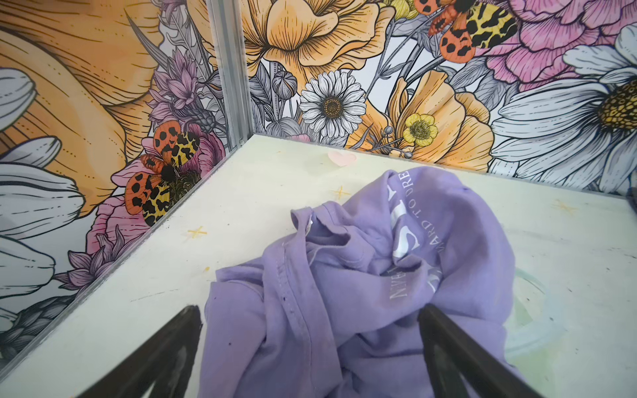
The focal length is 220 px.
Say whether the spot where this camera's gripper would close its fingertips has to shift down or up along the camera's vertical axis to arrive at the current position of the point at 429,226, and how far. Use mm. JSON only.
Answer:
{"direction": "up", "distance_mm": 24}

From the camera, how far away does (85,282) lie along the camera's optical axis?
0.257 metres

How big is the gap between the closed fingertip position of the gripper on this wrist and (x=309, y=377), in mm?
49

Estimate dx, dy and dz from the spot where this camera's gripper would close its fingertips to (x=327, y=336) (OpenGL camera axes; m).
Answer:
(0.011, -0.025, -0.032)

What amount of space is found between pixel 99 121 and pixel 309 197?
0.252 meters

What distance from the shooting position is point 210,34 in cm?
37.3

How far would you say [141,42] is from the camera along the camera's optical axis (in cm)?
26.9

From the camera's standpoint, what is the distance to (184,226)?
0.898ft

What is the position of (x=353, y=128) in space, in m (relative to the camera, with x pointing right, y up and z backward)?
(0.085, 0.119, -0.447)

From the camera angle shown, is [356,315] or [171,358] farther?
[356,315]

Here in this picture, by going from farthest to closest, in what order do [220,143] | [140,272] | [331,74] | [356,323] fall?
[220,143] > [331,74] > [140,272] > [356,323]

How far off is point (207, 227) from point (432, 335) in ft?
0.833

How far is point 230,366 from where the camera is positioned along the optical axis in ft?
0.405

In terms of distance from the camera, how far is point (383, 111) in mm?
414

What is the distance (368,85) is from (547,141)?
306 mm

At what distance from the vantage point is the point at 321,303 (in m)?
0.133

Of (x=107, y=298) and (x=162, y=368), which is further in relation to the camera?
(x=107, y=298)

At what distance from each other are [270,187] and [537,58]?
420 millimetres

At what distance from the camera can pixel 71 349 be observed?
17.6 cm

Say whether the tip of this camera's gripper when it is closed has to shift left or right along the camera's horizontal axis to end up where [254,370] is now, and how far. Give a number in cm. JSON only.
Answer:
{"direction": "left", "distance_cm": 3.0}

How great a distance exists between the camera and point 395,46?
354 millimetres

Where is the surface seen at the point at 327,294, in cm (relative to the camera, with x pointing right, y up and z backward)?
(1.1, -6.0, -14.1)

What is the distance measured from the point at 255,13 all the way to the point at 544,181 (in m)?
0.582

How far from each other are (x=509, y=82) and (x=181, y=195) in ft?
1.791

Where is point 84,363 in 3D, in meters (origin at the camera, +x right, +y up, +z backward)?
(-0.171, -0.122, -0.170)

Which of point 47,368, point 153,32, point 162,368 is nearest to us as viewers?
point 162,368

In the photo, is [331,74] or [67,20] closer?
[67,20]
